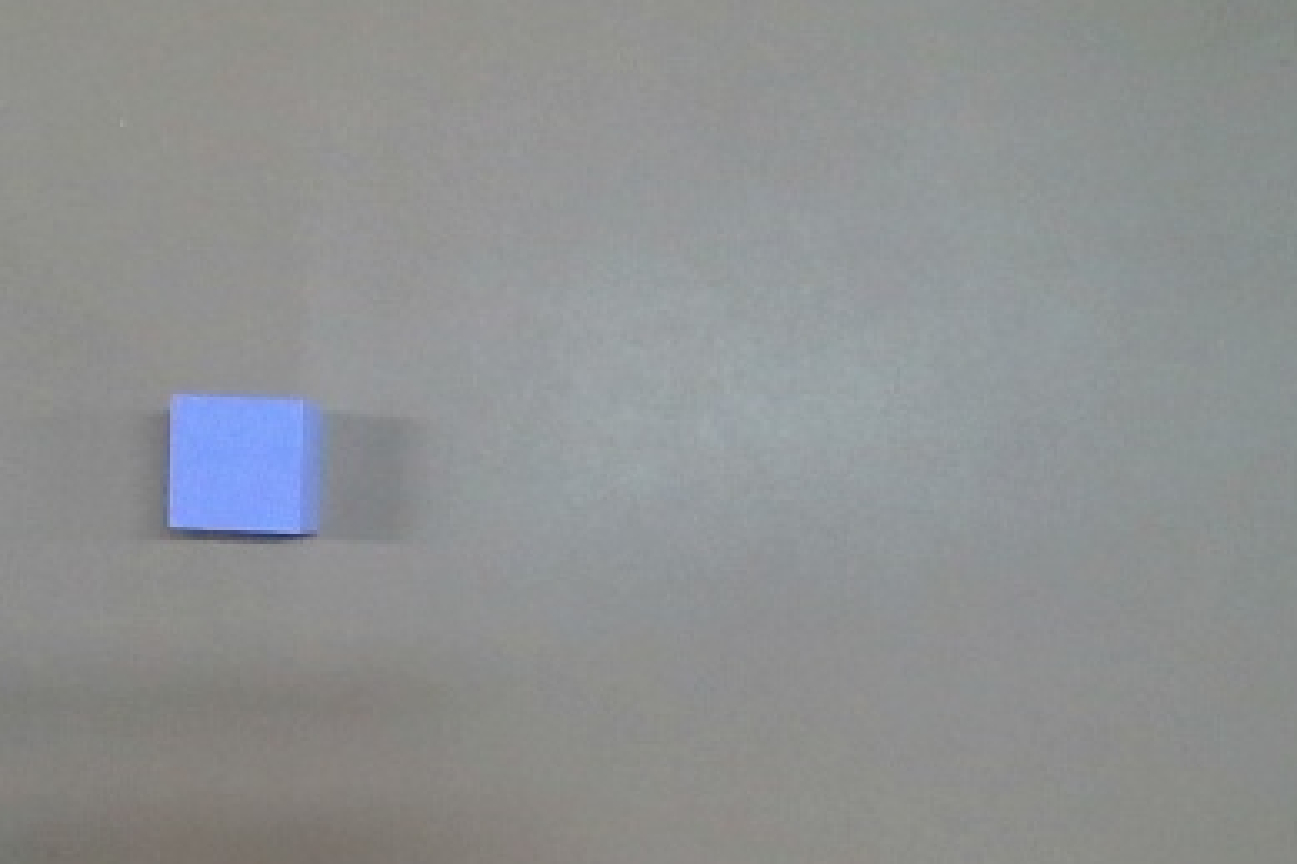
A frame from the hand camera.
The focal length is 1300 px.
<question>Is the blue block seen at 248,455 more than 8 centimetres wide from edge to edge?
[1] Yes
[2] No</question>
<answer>2</answer>
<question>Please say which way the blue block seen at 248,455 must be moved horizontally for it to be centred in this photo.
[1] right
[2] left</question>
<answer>1</answer>
